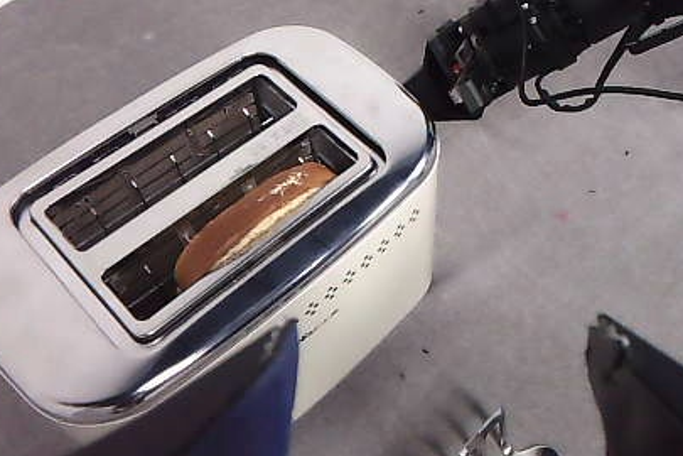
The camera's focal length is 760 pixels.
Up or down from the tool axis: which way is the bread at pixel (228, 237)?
down
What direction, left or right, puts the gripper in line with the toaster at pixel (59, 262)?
left
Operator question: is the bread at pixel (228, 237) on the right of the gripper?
No.
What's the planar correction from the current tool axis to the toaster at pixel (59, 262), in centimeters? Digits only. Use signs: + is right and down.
(-19.1, 9.6)
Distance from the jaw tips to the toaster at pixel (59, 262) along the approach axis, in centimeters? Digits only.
23.0
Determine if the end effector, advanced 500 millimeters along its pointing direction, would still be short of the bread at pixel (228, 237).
No.
